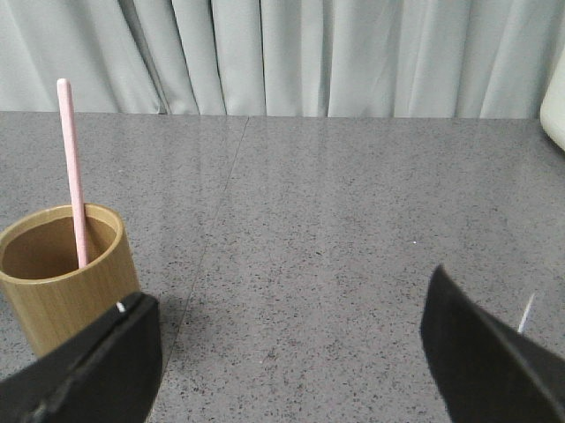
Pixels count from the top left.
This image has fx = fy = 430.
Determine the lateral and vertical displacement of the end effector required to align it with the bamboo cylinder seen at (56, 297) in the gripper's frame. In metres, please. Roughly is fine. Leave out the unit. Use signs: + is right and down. [-0.14, 0.08]
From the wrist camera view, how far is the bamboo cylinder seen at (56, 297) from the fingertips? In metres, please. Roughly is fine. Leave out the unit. 0.20
